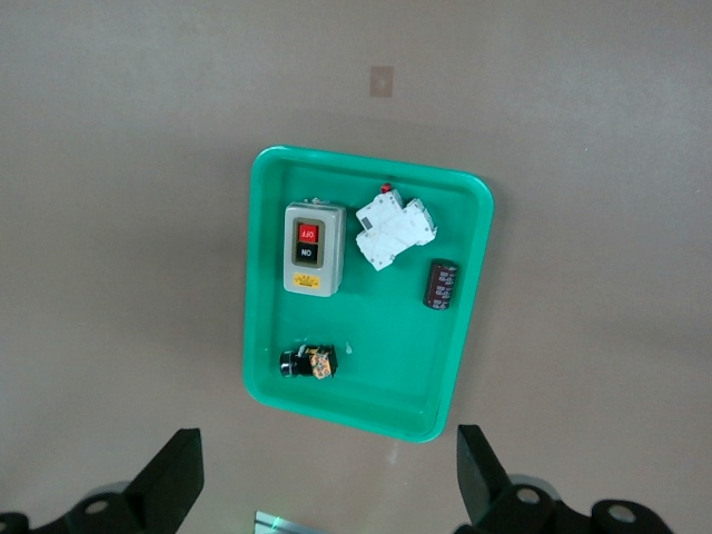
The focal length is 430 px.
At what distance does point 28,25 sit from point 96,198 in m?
0.208

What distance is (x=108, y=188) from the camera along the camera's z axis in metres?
0.554

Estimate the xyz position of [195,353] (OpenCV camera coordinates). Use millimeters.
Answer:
(-231, 115, 605)

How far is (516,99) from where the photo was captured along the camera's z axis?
420mm

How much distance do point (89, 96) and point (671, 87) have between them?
2.060ft

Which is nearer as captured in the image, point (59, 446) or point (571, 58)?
point (571, 58)

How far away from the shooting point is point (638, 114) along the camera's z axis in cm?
40.1

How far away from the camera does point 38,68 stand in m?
0.524

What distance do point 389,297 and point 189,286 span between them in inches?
10.59

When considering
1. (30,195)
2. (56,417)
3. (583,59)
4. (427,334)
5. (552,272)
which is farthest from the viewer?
(56,417)

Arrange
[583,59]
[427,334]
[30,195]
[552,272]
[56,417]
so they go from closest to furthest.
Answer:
[583,59]
[552,272]
[427,334]
[30,195]
[56,417]

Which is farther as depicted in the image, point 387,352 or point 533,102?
point 387,352

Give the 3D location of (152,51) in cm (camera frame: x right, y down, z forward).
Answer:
(-23.5, -25.0, 48.6)

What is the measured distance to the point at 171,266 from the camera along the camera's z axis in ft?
1.866

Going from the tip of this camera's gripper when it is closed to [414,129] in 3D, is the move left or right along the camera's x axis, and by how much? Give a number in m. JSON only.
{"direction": "right", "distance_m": 0.068}

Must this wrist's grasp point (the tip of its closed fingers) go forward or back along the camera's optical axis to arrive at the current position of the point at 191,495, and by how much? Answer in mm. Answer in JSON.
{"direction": "back", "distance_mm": 23}

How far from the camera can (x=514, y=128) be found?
428 millimetres

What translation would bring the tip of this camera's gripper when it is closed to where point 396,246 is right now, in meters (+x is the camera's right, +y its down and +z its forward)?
(0.049, -0.089, 0.290)

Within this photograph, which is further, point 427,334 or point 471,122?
point 427,334

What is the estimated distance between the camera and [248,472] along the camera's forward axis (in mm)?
654

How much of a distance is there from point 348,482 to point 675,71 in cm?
61.3

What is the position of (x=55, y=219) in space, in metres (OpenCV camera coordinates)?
(-0.419, -0.072, 0.588)

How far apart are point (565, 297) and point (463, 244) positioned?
0.413ft

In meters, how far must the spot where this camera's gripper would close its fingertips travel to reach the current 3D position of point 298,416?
0.463

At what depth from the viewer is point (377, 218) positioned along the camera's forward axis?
0.450m

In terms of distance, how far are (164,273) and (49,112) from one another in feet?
0.796

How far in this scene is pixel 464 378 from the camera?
0.525 m
